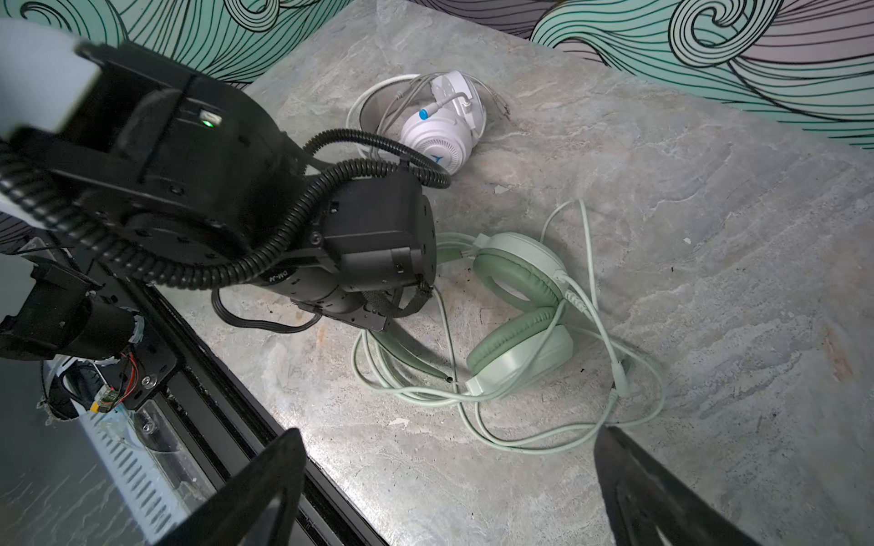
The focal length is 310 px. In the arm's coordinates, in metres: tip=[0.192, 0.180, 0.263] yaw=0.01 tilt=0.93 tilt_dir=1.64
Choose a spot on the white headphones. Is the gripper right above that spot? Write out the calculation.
White headphones: at (442, 128)
Going straight down, the gripper lands at: (468, 435)
Offset right in the picture: about -0.018 m
Offset up in the picture: about 0.327 m
Picture right, in the arm's axes = (cos(yaw), sin(yaw)) = (cos(0.01), sin(0.01)) = (1.000, 0.010)
Picture up, in the arm's axes = (-sin(yaw), cos(yaw)) = (-0.010, 1.000)
Move = offset right * picture right + offset up * picture up = -0.018 * (1.000, 0.010) + 0.327 * (-0.010, 1.000) = (-0.021, 0.327) m
Goal = tip + move = (0.192, 0.180) + (-0.021, 0.327) = (0.171, 0.507) m
Length of the move = sqrt((-0.021)^2 + 0.327^2) = 0.328 m
Lined up (within 0.02 m)? 0.328 >= 0.02, so no
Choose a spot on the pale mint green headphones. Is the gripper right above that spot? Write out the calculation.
Pale mint green headphones: at (515, 279)
Going straight down, the gripper lands at: (468, 435)
Offset right in the picture: about 0.056 m
Offset up in the picture: about 0.135 m
Picture right, in the arm's axes = (cos(yaw), sin(yaw)) = (cos(0.01), sin(0.01)) = (1.000, 0.010)
Picture up, in the arm's axes = (-sin(yaw), cos(yaw)) = (-0.010, 1.000)
Move = offset right * picture right + offset up * picture up = 0.056 * (1.000, 0.010) + 0.135 * (-0.010, 1.000) = (0.055, 0.136) m
Goal = tip + move = (0.192, 0.180) + (0.055, 0.136) = (0.247, 0.316) m
Length of the move = sqrt(0.055^2 + 0.136^2) = 0.147 m
Lined up (within 0.02 m)? 0.147 >= 0.02, so no
